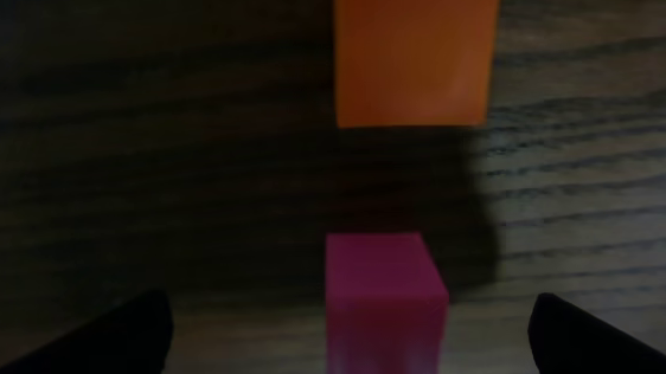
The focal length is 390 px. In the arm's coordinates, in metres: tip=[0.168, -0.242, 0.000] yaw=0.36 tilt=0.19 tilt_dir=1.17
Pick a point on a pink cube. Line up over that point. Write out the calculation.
Pink cube: at (383, 298)
Going straight down, the gripper lands at: (346, 316)
Gap right in the image ≈ 0.006 m
Gap up in the image ≈ 0.017 m
Image right, in the arm's axes = (cos(yaw), sin(yaw)) = (cos(0.36), sin(0.36)) = (0.936, 0.352)
Image up, in the arm's axes = (-sin(yaw), cos(yaw)) = (-0.352, 0.936)
Move = gap right × image right + gap up × image up = 0.006 × (0.936, 0.352) + 0.017 × (-0.352, 0.936) = (0.000, 0.018) m
Goal = tip + move = (0.168, -0.242) + (0.000, 0.018) = (0.168, -0.224) m
Length of the move = √(0.000² + 0.018²) = 0.018 m
Lined up to begin with (within 0.02 m)? 0.018 < 0.02, so yes
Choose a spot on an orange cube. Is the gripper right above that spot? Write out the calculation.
Orange cube: at (416, 42)
Going straight down, the gripper lands at: (346, 316)
Gap right in the image ≈ 0.010 m
Gap up in the image ≈ 0.066 m
Image right, in the arm's axes = (cos(yaw), sin(yaw)) = (cos(0.36), sin(0.36)) = (0.936, 0.352)
Image up, in the arm's axes = (-sin(yaw), cos(yaw)) = (-0.352, 0.936)
Move = gap right × image right + gap up × image up = 0.010 × (0.936, 0.352) + 0.066 × (-0.352, 0.936) = (-0.014, 0.065) m
Goal = tip + move = (0.168, -0.242) + (-0.014, 0.065) = (0.154, -0.177) m
Length of the move = √((-0.014)² + 0.065²) = 0.066 m
Lined up (within 0.02 m)? 0.066 ≥ 0.02, so no
